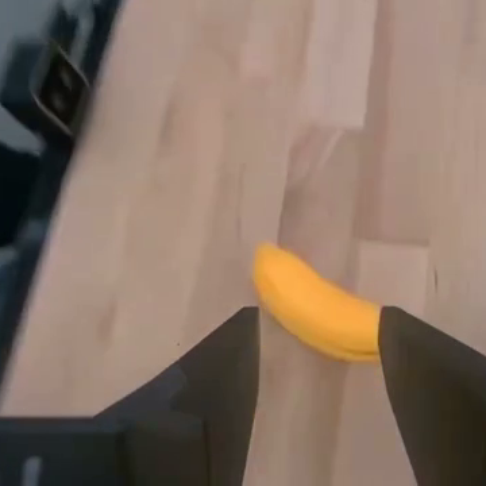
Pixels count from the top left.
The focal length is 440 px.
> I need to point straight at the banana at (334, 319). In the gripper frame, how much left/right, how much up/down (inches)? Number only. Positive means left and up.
(-0.6, -2.2)
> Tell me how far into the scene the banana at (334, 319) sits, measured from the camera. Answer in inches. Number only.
8.7
